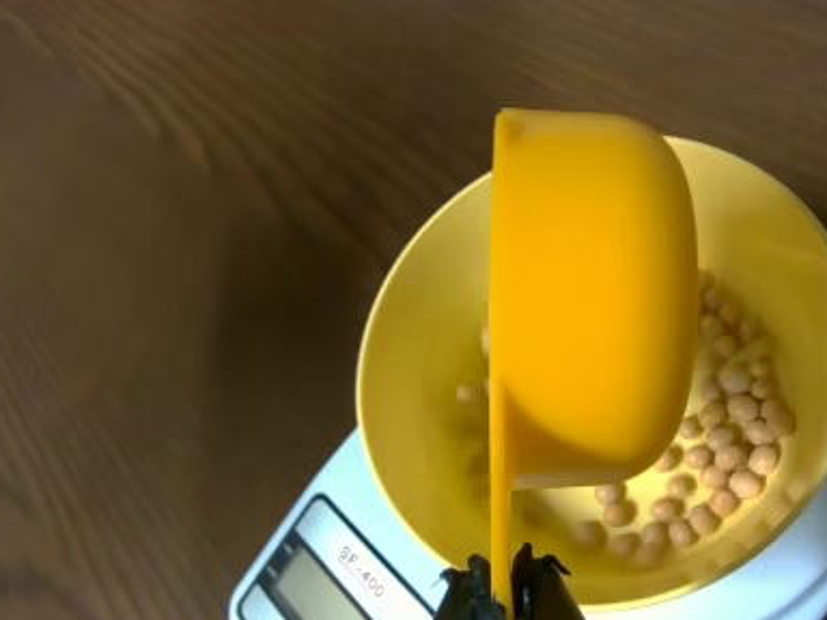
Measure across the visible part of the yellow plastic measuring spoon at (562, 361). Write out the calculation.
Actual span ≈ 2.9 cm
Edge pixels: (492, 361), (690, 361)
Span in pixels = 690 − 492 = 198 px
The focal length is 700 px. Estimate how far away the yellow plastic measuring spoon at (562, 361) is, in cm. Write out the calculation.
Depth = focal length × actual span / span in pixels = 700 × 2.9 / 198 = 10.3 cm
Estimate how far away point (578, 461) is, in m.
0.102
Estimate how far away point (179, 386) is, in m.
0.325
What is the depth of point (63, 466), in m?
0.335
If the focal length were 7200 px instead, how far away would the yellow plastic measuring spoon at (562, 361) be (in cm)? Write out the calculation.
Depth = focal length × actual span / span in pixels = 7200 × 2.9 / 198 = 105.5 cm
